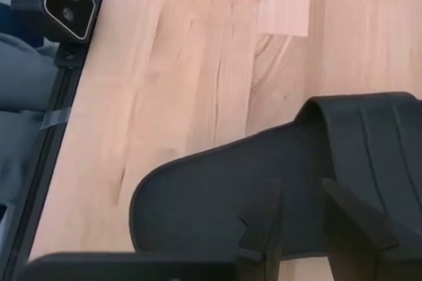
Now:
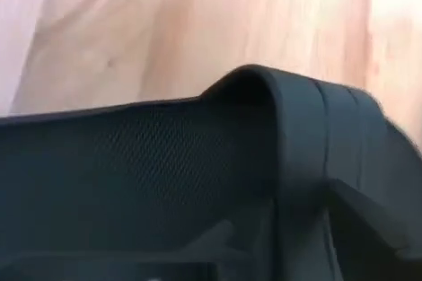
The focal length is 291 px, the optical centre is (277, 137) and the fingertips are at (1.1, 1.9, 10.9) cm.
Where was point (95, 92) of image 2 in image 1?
[280, 113]
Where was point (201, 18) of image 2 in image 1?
[330, 60]
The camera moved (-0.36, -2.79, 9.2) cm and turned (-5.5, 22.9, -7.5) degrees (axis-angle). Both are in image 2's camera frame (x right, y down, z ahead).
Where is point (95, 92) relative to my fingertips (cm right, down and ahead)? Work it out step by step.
Match in image 1: (280, 113)
Lens distortion: small
With the camera's turn undone = (280, 113) rotated by (5.5, -22.9, 7.5) degrees = (163, 74)
Disparity in x = 163 − 95 = 68 px
Pixels from centre = 163 − 277 = -114 px
Depth = (focal length × move right − pixels from centre × move ahead) ÷ disparity = (291 × (-0.36) − (-114) × 9.2) ÷ 68 = (-104.76 − (-1048.8)) ÷ 68 = 944.04 ÷ 68 = 13.9 cm
Right of the camera = (x − centre x) × depth ÷ focal length = (95 − 277) × 13.9 ÷ 291 = -8.7 cm
Down from the camera = (y − centre y) × depth ÷ focal length = (92 − 137) × 13.9 ÷ 291 = -2.1 cm
From the fingertips = (right, down, depth) − fingertips = (-8.7, -2.1, 13.9) − (1.1, 1.9, 10.9) = (-9.8, -4.0, 3.0) cm
Between the fingers? no
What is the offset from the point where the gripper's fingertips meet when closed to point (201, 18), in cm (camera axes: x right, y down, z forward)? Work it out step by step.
Match in image 1: (330, 60)
Lens distortion: small
With the camera's turn undone = (330, 60) rotated by (5.5, -22.9, 7.5) degrees = (224, 29)
Disparity in x = 224 − 201 = 23 px
Pixels from centre = 224 − 277 = -53 px
Depth = (focal length × move right − pixels from centre × move ahead) ÷ disparity = (291 × (-0.36) − (-53) × 9.2) ÷ 23 = (-104.76 − (-487.6)) ÷ 23 = 382.84 ÷ 23 = 16.6 cm
Right of the camera = (x − centre x) × depth ÷ focal length = (201 − 277) × 16.6 ÷ 291 = -4.3 cm
Down from the camera = (y − centre y) × depth ÷ focal length = (18 − 137) × 16.6 ÷ 291 = -6.8 cm
From the fingertips = (right, down, depth) − fingertips = (-4.3, -6.8, 16.6) − (1.1, 1.9, 10.9) = (-5.4, -8.7, 5.7) cm
Between the fingers? no
